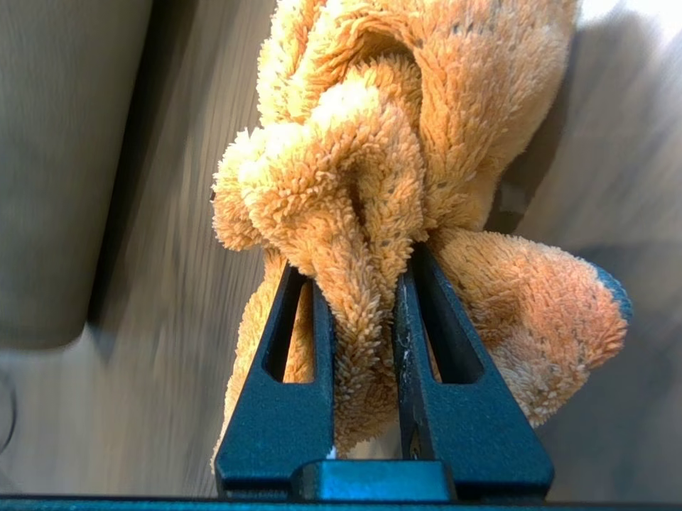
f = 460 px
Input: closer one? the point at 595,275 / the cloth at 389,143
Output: the cloth at 389,143
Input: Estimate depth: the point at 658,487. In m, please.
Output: ~0.130 m
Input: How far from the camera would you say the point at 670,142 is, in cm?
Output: ~12.4 cm
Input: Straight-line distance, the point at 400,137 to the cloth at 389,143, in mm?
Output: ~3 mm
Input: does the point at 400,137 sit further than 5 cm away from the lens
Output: yes
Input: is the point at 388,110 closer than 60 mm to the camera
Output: no
